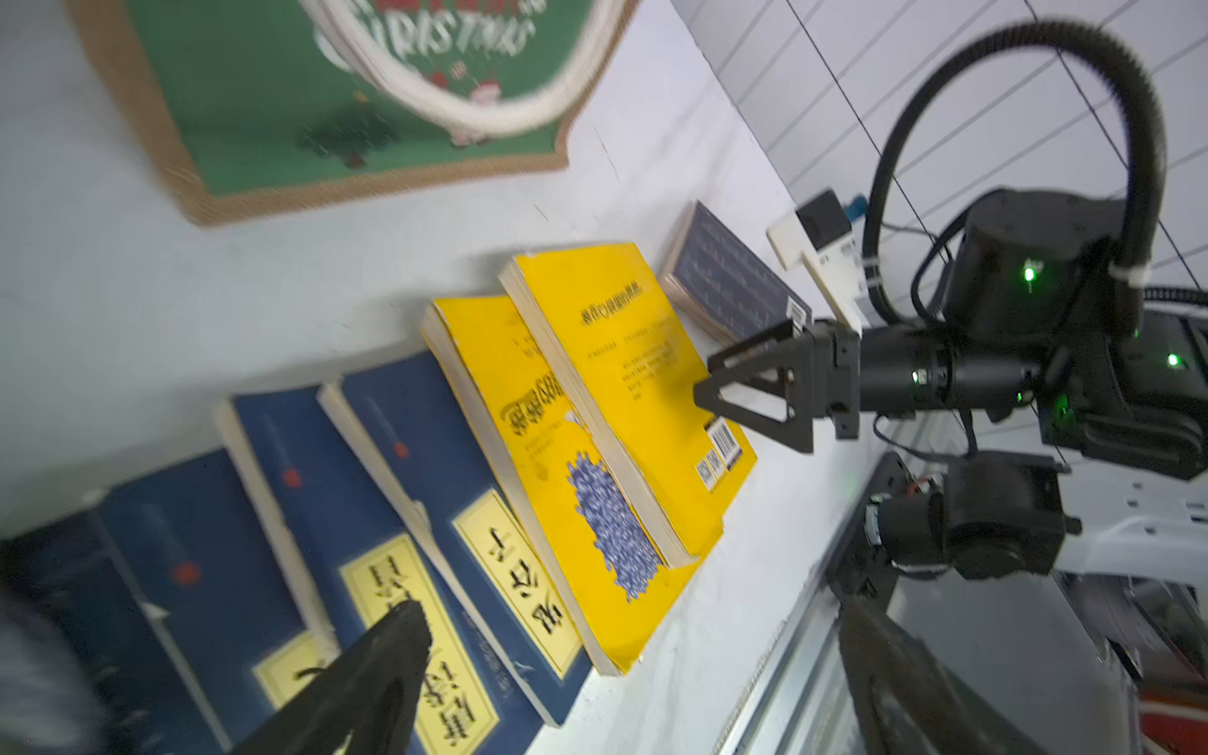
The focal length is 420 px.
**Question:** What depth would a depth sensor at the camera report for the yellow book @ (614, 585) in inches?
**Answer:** 9.4 inches.

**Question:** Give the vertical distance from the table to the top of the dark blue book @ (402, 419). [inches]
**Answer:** 2.0 inches.

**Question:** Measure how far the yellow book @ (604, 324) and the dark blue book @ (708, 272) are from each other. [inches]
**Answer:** 6.5 inches.

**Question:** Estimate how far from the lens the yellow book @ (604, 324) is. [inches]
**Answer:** 11.6 inches.

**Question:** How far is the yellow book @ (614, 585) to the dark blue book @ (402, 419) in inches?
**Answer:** 5.5 inches.

